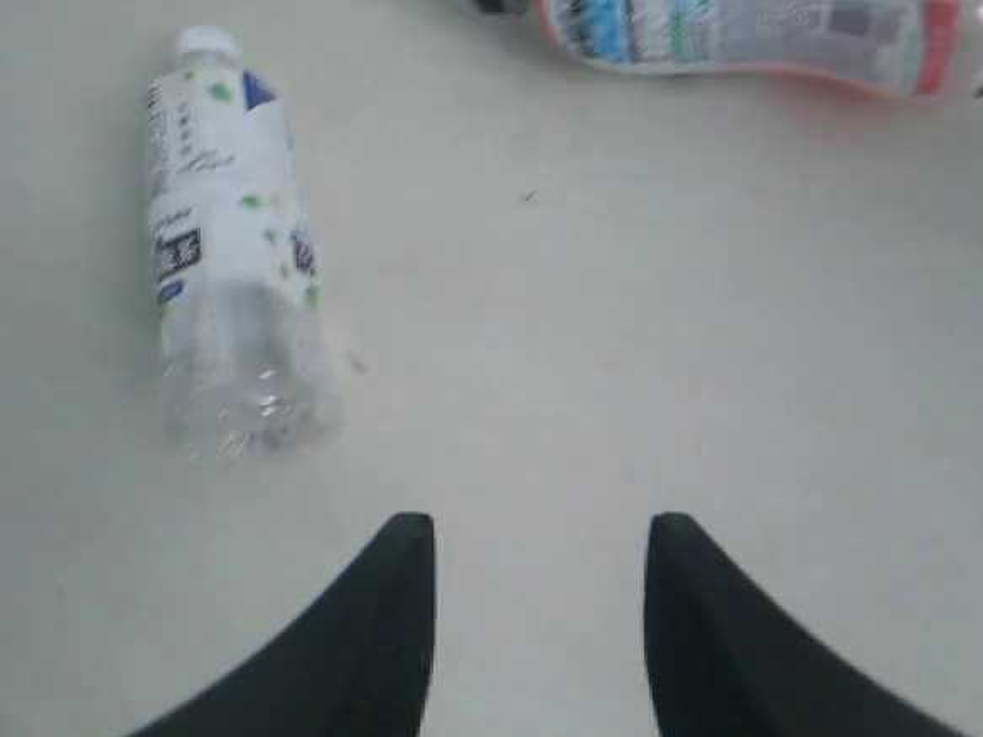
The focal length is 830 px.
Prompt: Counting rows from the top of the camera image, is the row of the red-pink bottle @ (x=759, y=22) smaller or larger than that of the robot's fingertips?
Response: smaller

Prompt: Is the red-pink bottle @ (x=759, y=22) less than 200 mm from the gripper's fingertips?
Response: no

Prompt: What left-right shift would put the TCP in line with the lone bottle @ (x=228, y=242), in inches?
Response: left 4.7 in

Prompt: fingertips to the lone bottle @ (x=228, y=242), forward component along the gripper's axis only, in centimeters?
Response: 22.2 cm

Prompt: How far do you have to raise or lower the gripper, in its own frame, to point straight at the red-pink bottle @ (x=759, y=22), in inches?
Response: up 3.0 in

